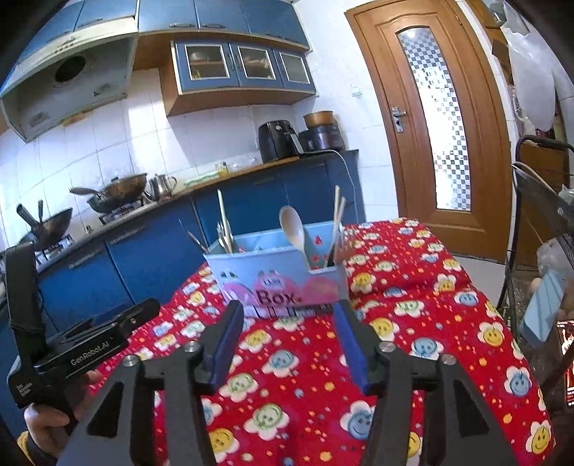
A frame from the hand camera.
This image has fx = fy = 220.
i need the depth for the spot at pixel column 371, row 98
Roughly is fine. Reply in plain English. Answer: In this image, the depth of the spot at pixel column 371, row 98 is roughly 119 cm.
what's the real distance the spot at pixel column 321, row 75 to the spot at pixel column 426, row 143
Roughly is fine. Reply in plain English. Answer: In the real scene, the spot at pixel column 321, row 75 and the spot at pixel column 426, row 143 are separated by 97 cm, point to point.
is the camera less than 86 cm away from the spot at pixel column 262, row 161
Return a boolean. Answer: false
